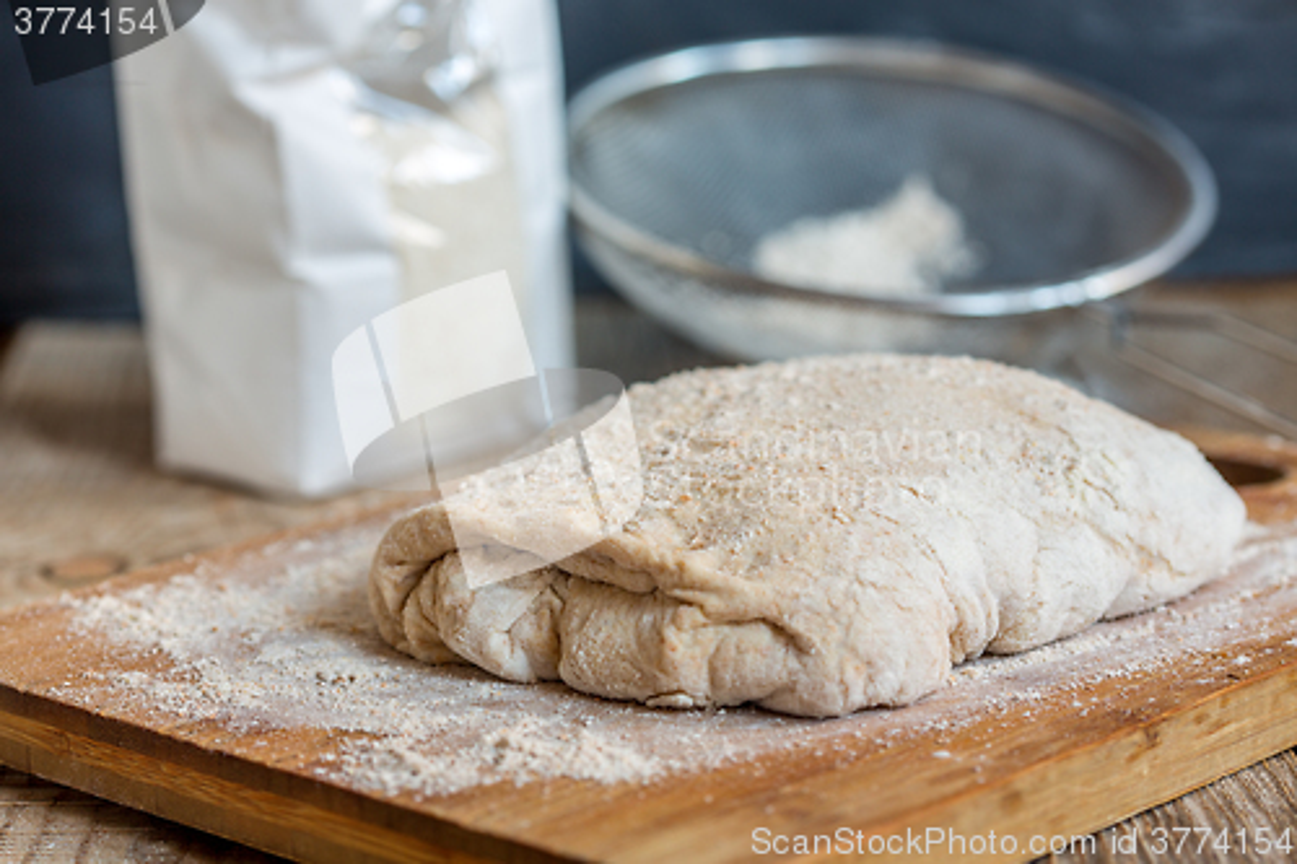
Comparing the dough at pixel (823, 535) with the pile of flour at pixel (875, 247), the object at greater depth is the pile of flour.
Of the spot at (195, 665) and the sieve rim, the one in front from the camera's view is the spot at (195, 665).
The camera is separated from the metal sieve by 0.724 meters.
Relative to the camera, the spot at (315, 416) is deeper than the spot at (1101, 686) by 0.144 meters.
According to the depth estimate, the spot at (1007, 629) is 0.450 meters from the camera.
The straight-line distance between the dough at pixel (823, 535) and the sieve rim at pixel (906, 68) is 0.329 meters.
